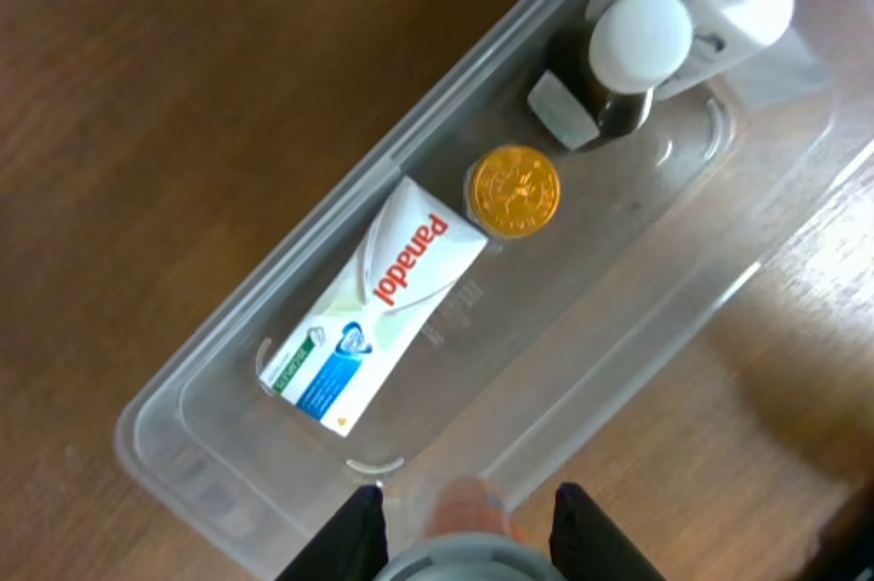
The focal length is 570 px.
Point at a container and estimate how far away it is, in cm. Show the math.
Location: (580, 303)
Edge pixels: (396, 127), (649, 379)
Apparent size = sqrt((649 - 396)^2 + (379 - 127)^2) = 357 px
True size: about 19.9 cm
Distance from the camera = focal length * true size / apparent size = 570 * 19.9 / 357 = 31.8 cm
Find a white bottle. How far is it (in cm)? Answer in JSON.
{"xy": [739, 25], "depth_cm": 20.4}
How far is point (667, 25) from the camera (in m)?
0.185
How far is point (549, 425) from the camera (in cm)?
32.7
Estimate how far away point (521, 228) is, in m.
0.248
